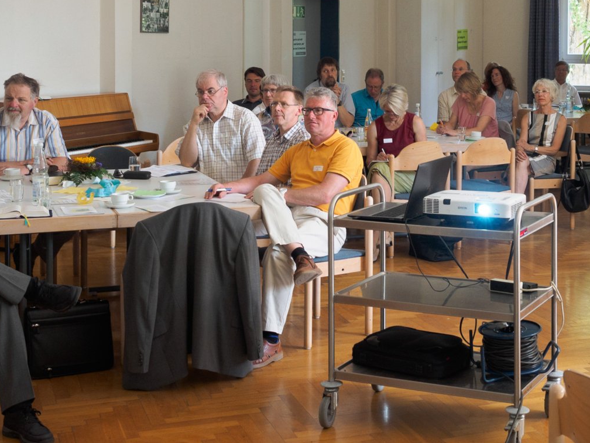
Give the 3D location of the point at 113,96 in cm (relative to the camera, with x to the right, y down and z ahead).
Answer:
(-153, -106, 869)

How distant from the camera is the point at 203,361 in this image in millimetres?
4583

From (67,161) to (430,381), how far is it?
3012 millimetres

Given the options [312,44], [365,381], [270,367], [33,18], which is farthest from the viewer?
[312,44]

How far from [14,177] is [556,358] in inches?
117

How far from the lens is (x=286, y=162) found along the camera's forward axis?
18.0ft

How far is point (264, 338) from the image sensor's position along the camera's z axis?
194 inches

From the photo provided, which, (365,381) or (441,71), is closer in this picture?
(365,381)

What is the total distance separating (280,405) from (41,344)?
3.89 feet

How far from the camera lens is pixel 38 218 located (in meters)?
4.68

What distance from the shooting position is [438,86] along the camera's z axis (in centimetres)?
1385

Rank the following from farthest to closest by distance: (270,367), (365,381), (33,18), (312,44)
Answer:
(312,44) → (33,18) → (270,367) → (365,381)

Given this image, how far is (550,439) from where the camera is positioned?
238 cm

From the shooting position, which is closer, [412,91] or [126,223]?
[126,223]

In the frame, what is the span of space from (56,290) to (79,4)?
15.1ft

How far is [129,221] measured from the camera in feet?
15.5

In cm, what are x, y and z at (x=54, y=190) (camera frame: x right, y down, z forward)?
(-124, -16, 533)

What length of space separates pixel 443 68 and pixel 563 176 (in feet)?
19.0

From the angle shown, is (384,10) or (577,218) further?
(384,10)

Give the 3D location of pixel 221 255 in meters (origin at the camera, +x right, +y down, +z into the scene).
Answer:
(-0.32, 0.15, 4.50)

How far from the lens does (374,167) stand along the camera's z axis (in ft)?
22.5

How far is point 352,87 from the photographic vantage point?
13178mm

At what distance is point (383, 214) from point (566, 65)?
30.5 ft
